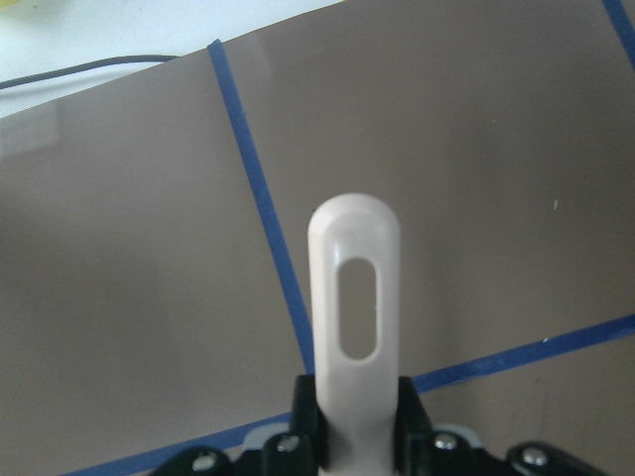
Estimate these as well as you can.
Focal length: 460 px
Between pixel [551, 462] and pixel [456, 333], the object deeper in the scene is pixel [456, 333].
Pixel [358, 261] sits 10.5 in from the camera.
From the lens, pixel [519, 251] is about 10.2 in away.
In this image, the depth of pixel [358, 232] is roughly 5.0 in.
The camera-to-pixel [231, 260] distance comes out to 10.9 in.
